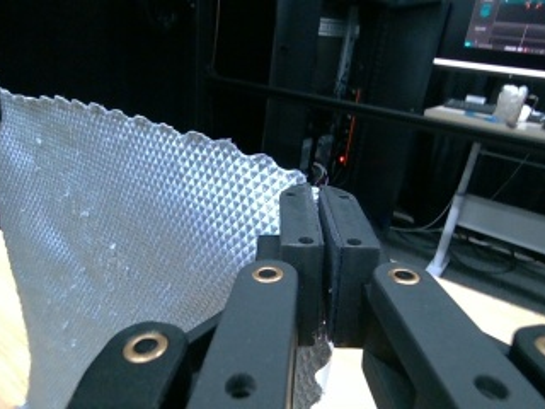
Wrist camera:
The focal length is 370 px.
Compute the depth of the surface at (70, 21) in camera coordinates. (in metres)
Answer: Looks like 1.133 m.
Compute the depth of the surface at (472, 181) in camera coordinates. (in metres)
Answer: Looks like 1.751 m.
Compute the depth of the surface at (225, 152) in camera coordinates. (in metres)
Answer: Looks like 0.120 m.
